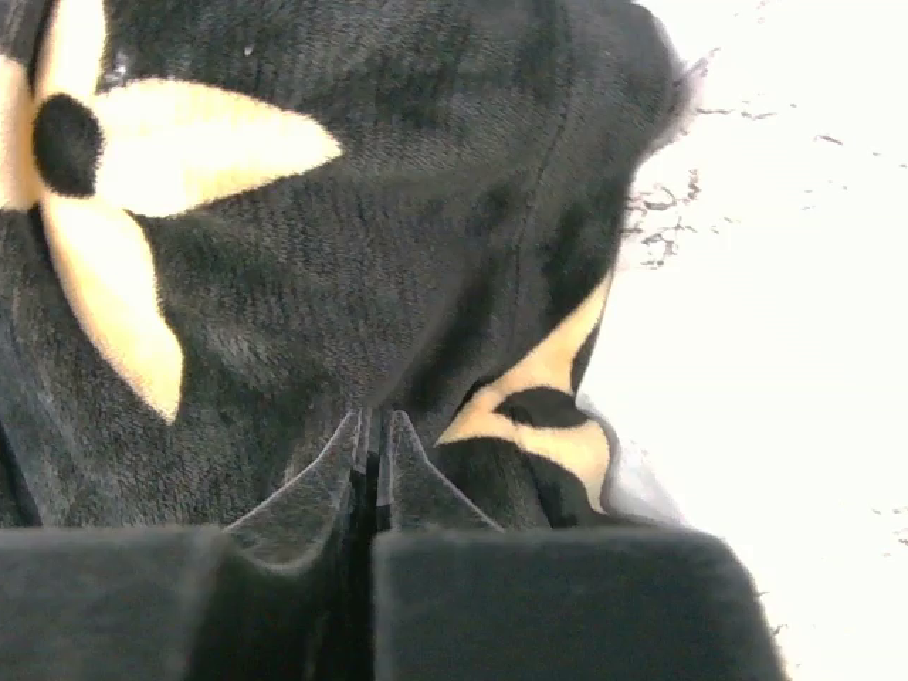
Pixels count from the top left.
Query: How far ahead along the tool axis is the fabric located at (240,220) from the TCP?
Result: About 6.3 cm, forward only.
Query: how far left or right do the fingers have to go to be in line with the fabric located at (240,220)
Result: I'd say 4.3 cm left.
